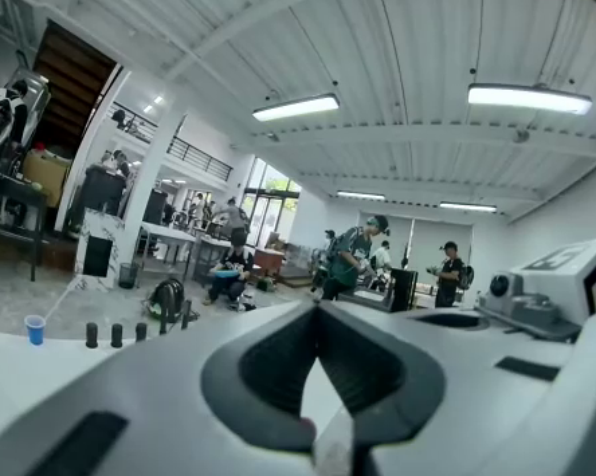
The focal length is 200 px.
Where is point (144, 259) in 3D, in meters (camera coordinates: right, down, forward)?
(-1.940, 0.333, 2.282)

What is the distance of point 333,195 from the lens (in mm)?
4543

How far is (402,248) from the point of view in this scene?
14.328ft

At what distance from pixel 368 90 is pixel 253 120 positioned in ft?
6.501

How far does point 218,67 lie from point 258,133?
1.573 metres

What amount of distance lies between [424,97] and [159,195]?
12.564 ft

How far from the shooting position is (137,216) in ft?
7.364

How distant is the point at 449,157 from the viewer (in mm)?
2395

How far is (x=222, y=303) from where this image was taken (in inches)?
107.86

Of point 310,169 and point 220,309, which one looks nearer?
point 220,309

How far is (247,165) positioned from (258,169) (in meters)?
0.437

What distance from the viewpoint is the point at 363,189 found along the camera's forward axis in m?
4.215

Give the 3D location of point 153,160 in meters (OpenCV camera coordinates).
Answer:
(-1.951, -0.958, 2.268)

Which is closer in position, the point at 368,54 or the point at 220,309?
the point at 368,54

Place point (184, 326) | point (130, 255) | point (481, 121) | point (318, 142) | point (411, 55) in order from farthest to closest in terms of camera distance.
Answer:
point (318, 142)
point (130, 255)
point (481, 121)
point (411, 55)
point (184, 326)

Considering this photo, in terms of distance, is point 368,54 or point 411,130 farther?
point 411,130

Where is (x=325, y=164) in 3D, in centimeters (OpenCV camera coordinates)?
(56.0, -152.1, 392.9)

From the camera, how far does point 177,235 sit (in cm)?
269.1

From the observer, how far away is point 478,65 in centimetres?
90.2

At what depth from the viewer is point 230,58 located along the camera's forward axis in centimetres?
164.2

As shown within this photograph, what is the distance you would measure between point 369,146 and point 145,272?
376.3 cm

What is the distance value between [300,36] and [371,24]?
2.122 ft

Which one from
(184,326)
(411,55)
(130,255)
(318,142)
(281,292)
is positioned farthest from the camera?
(281,292)
